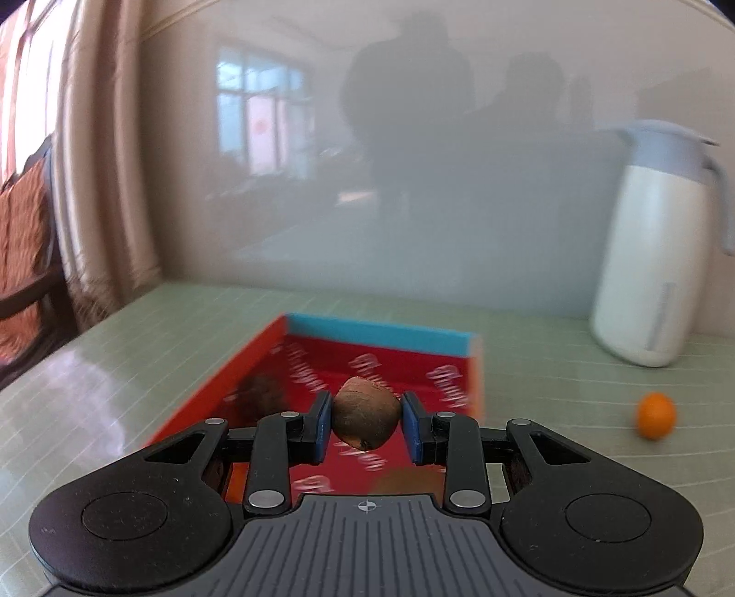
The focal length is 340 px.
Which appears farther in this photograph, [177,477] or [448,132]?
[448,132]

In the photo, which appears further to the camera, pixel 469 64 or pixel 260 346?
pixel 469 64

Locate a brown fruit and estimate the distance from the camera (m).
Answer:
[366,419], 0.125 m

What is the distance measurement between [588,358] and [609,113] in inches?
11.83

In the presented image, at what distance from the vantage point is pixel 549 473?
0.064m

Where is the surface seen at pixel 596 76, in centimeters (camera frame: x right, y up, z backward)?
(28.0, 29.4, -26.7)

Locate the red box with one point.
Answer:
(476, 377)

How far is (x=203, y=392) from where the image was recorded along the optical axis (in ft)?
0.637

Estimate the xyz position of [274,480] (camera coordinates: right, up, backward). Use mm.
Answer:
(-20, -35, -67)

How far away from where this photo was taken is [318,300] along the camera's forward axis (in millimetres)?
454

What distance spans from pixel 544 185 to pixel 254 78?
0.428m

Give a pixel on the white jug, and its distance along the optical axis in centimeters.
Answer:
(653,271), 24.5 centimeters

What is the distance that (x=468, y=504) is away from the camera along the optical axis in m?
0.059

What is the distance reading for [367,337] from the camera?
27.7 centimetres

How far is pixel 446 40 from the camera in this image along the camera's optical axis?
31.0cm

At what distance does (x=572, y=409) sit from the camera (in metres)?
0.243

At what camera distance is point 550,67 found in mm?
285

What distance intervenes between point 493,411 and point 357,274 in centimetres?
28.7

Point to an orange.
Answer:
(656, 414)

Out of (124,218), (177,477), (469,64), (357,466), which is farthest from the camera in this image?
(124,218)

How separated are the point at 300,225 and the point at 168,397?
303mm
